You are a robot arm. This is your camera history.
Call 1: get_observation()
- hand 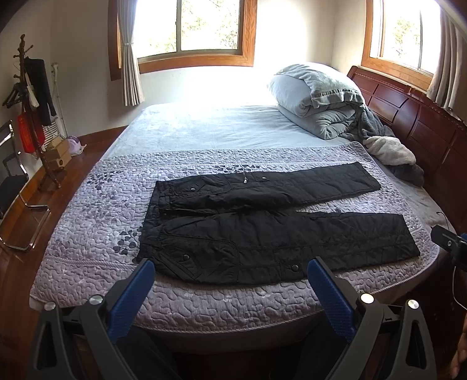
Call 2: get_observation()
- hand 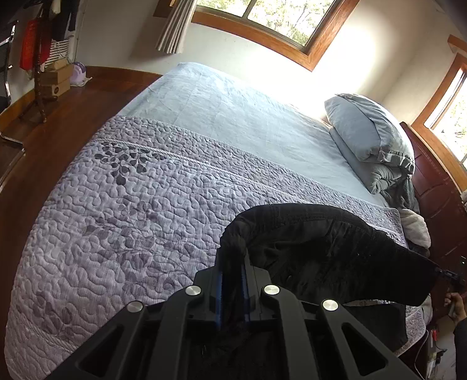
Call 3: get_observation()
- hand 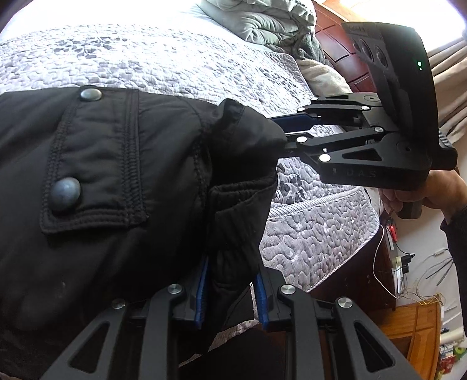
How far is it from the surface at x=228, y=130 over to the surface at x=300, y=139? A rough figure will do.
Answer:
About 5 centimetres.
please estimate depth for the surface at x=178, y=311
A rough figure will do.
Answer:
About 7 centimetres.
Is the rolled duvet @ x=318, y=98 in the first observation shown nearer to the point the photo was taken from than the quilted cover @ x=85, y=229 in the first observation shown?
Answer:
No.
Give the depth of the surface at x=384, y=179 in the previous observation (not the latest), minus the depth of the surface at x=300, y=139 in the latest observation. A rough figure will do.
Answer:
92 centimetres.
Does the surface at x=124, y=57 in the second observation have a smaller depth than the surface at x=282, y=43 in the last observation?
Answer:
No.
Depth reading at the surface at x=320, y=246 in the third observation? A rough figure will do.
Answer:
About 33 centimetres.
